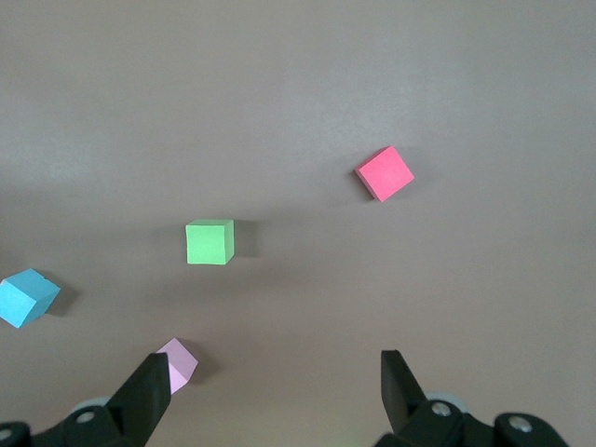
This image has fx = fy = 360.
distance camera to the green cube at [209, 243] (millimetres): 541
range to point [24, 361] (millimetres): 648
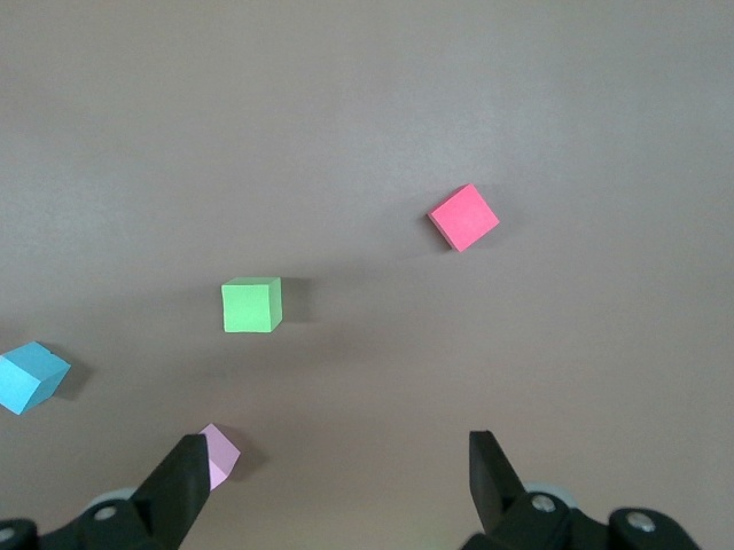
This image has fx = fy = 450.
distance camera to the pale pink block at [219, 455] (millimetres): 593
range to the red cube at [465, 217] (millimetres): 523
